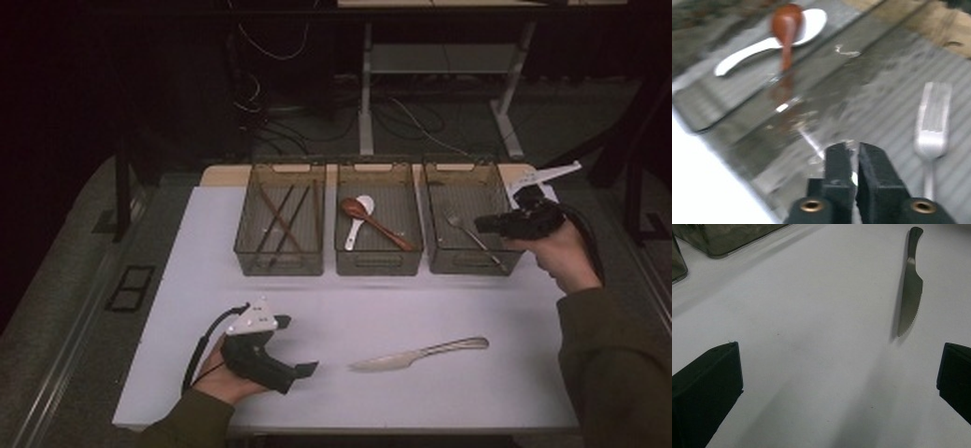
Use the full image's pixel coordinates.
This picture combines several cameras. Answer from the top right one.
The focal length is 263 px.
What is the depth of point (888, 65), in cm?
22.3
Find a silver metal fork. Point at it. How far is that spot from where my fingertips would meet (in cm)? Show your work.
Where the fingertips would meet: at (847, 159), depth: about 11.2 cm
Silver metal fork: at (931, 128), depth: about 22.0 cm
Forward = object depth - fingertip depth = 22.0 - 11.2 = 10.8 cm
Right of the fingertips: about 8.0 cm
Down from the fingertips: about -2.0 cm
Distance = sqrt(forward^2 + right^2 + down^2) = sqrt(10.8^2 + 8.0^2 + (-2.0)^2) = 13.6 cm
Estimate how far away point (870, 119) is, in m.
0.238
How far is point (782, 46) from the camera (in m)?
0.286
